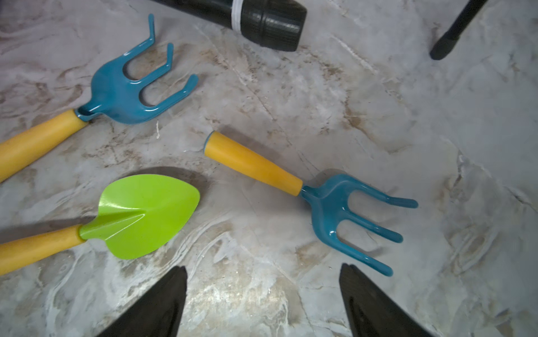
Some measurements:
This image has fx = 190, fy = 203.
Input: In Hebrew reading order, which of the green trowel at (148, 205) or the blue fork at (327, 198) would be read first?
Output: The blue fork.
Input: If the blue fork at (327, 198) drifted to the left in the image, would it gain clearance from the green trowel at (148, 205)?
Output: No.
